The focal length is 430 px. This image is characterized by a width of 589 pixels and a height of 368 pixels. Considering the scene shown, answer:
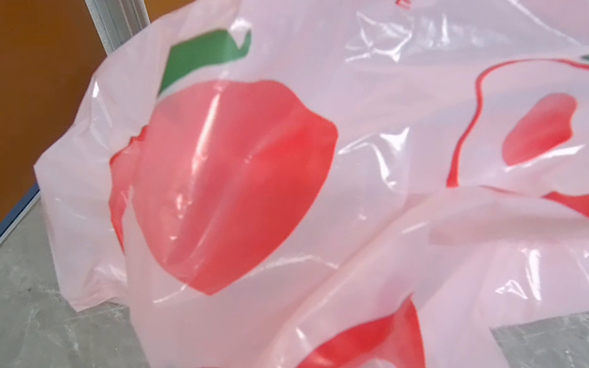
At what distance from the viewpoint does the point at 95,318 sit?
0.209 m

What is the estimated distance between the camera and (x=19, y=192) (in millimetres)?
334

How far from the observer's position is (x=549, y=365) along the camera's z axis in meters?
0.173

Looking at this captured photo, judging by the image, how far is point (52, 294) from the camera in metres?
0.224

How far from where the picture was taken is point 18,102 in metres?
0.337

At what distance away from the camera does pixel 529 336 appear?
18.3 centimetres

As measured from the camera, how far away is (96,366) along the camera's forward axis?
0.188m

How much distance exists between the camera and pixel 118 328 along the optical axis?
0.666ft
